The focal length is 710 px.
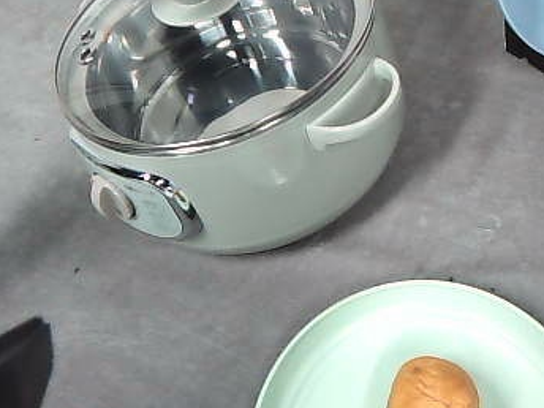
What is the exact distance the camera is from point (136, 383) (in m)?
0.518

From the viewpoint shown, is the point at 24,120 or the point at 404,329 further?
the point at 24,120

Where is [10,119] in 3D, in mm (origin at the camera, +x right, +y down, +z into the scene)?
(-265, -87, 743)

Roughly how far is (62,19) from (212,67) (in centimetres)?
31.6

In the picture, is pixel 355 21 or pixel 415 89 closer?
pixel 355 21

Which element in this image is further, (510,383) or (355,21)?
(355,21)

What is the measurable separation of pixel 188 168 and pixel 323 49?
0.178 metres

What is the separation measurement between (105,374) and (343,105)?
25.9 cm

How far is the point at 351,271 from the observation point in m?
0.519

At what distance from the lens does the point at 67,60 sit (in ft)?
1.738

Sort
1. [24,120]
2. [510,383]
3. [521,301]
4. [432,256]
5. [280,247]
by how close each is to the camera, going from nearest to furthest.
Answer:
[510,383]
[521,301]
[432,256]
[280,247]
[24,120]

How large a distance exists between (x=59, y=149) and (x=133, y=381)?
0.883 feet

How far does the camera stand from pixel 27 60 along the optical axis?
799 millimetres

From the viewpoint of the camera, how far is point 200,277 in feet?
1.824

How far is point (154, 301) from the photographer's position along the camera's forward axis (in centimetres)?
55.5

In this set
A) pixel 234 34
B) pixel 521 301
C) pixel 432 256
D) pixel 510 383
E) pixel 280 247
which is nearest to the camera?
pixel 510 383

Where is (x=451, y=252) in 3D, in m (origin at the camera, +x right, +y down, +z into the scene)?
(0.128, 0.034, 0.505)

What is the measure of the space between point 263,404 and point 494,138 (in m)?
0.271

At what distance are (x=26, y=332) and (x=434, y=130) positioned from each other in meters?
0.496

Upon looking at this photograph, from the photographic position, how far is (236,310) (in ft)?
1.735

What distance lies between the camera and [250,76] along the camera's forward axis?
608 mm

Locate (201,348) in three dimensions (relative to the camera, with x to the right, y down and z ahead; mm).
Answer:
(-50, 103, 519)

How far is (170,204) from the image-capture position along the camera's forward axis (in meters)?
0.477
